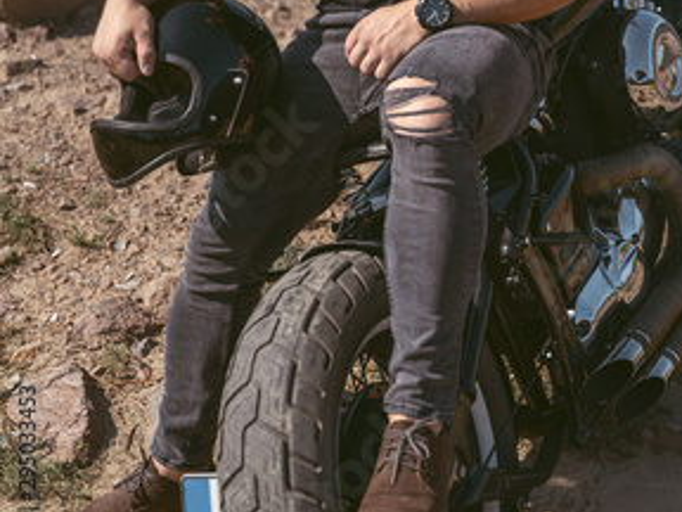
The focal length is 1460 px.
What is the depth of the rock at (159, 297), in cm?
402.0
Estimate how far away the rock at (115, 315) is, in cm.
391.8
